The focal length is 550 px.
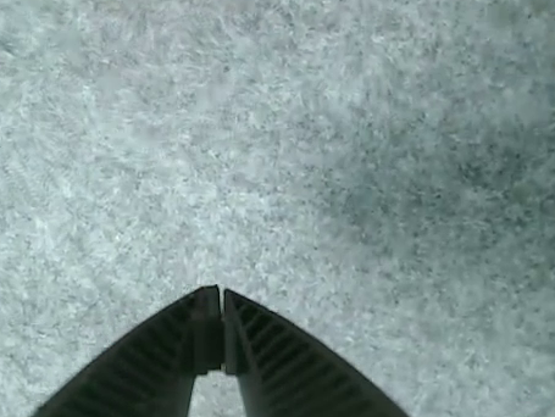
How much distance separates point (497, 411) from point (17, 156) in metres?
0.18

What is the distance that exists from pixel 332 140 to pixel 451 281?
2.28 inches

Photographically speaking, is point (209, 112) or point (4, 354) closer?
point (209, 112)

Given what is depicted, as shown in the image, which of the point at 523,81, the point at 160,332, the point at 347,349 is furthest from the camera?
the point at 347,349

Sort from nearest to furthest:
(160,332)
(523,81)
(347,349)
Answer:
(160,332) → (523,81) → (347,349)

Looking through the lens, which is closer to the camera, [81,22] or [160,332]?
[160,332]

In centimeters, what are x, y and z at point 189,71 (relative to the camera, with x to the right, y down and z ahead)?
(-2.8, -4.3, 17.3)

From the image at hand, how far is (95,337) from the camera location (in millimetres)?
193

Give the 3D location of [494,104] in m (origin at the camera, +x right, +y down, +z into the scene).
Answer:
(0.064, -0.031, 0.166)

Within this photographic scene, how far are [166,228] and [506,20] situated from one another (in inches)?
4.77

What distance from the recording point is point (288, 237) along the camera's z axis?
0.18m

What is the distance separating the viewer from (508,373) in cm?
18.0

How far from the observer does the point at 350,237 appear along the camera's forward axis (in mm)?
177

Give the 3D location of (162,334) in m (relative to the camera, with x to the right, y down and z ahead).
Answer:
(-0.024, 0.026, 0.112)

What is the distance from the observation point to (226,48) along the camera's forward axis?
170 millimetres

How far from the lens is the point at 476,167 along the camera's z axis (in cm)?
16.9

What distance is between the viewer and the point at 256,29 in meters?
0.17

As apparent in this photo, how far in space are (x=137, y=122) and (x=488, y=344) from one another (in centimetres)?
13.3

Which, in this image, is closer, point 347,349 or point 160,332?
point 160,332

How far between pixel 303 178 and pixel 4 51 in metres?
0.11

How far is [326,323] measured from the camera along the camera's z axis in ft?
0.60

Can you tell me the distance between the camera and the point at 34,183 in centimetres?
18.5

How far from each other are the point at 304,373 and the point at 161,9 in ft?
0.40
